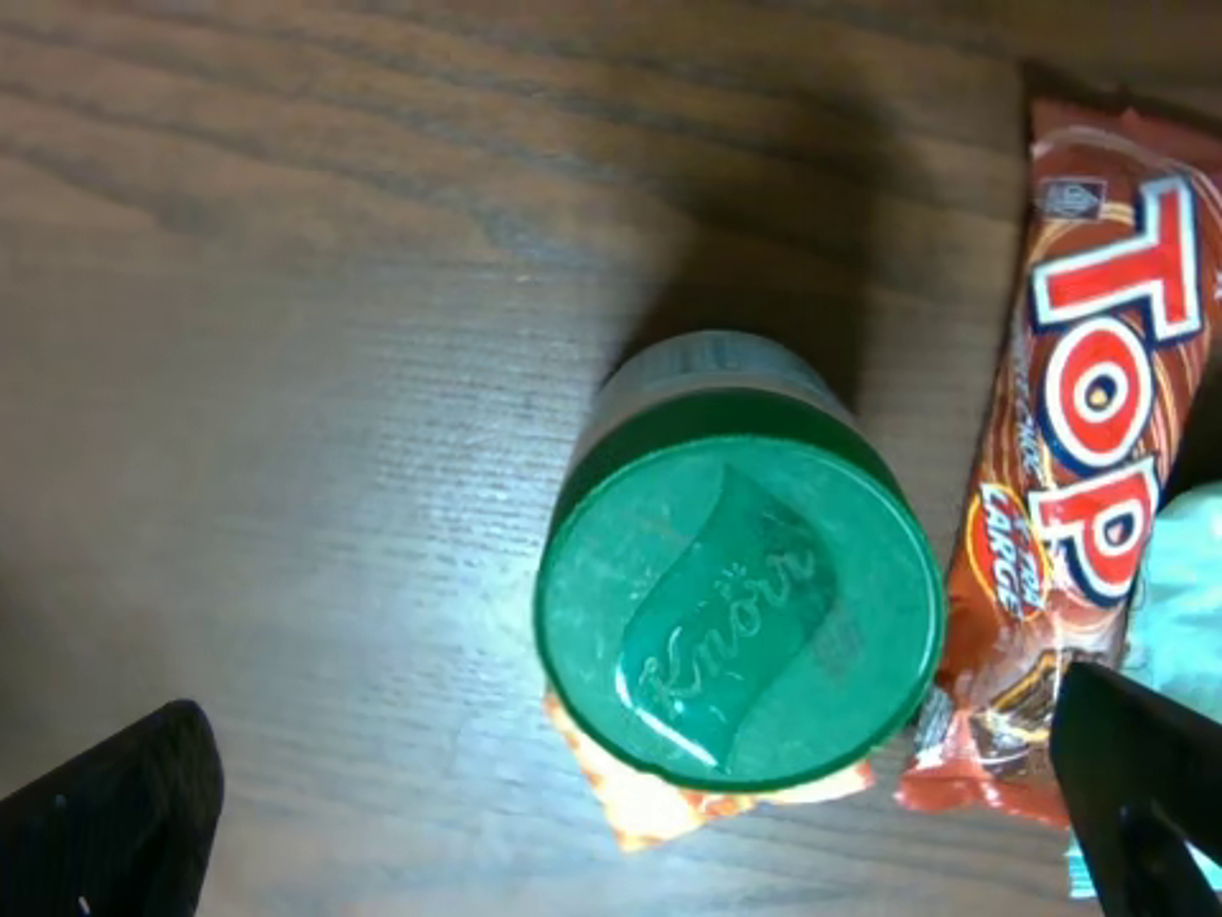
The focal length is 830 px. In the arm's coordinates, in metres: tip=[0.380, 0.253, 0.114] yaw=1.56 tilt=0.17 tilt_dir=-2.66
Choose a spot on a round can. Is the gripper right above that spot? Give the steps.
Round can: at (742, 587)
Going straight down, the gripper lands at: (632, 614)
Offset right in the picture ≈ 0.017 m
Offset up in the picture ≈ 0.004 m
Picture right, in the arm's axes = (cos(yaw), sin(yaw)) = (cos(1.56), sin(1.56)) = (0.011, 1.000)
Picture up, in the arm's axes = (-sin(yaw), cos(yaw)) = (-1.000, 0.011)
Move = offset right · picture right + offset up · picture up = 0.017 · (0.011, 1.000) + 0.004 · (-1.000, 0.011) = (-0.004, 0.017) m
Target = tip + move = (0.380, 0.253) + (-0.004, 0.017) = (0.376, 0.270) m
Length of the move = √((-0.004)² + 0.017²) = 0.017 m
Lined up (within 0.02 m)? 0.017 < 0.02, so yes
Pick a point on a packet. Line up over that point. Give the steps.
Packet: at (1149, 192)
Going straight down, the gripper lands at: (632, 614)
Offset right in the picture ≈ 0.099 m
Offset up in the picture ≈ 0.066 m
Picture right, in the arm's axes = (cos(yaw), sin(yaw)) = (cos(1.56), sin(1.56)) = (0.011, 1.000)
Picture up, in the arm's axes = (-sin(yaw), cos(yaw)) = (-1.000, 0.011)
Move = offset right · picture right + offset up · picture up = 0.099 · (0.011, 1.000) + 0.066 · (-1.000, 0.011) = (-0.065, 0.100) m
Target = tip + move = (0.380, 0.253) + (-0.065, 0.100) = (0.315, 0.353) m
Length of the move = √((-0.065)² + 0.100²) = 0.119 m
Lined up already (within 0.02 m)? 0.119 ≥ 0.02, so no
